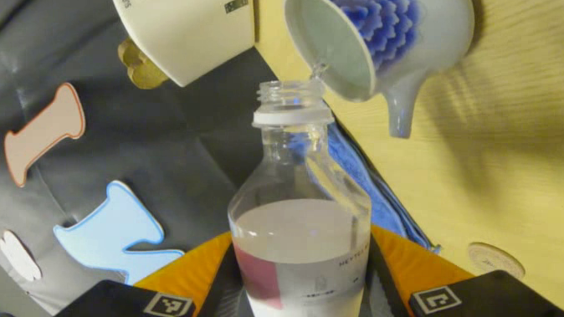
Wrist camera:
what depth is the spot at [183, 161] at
18.4 inches
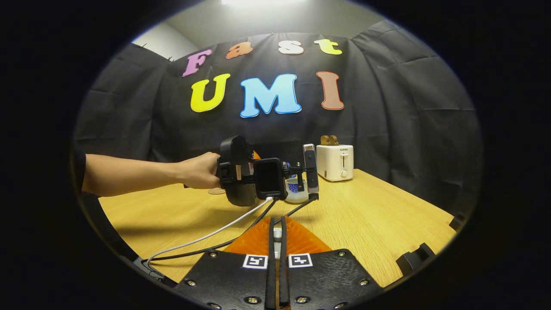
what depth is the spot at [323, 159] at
23.1 inches
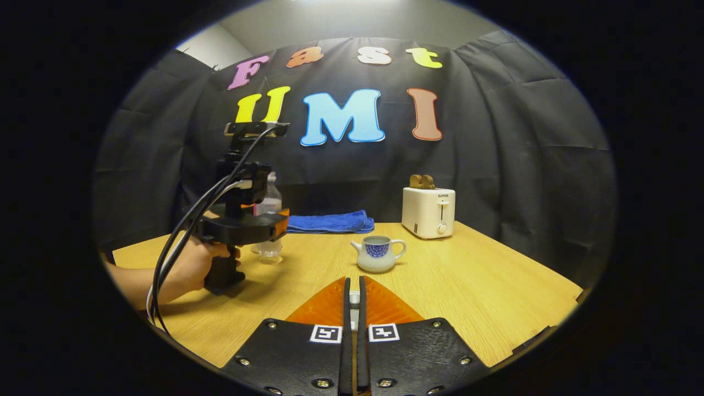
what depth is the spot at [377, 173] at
27.4 inches
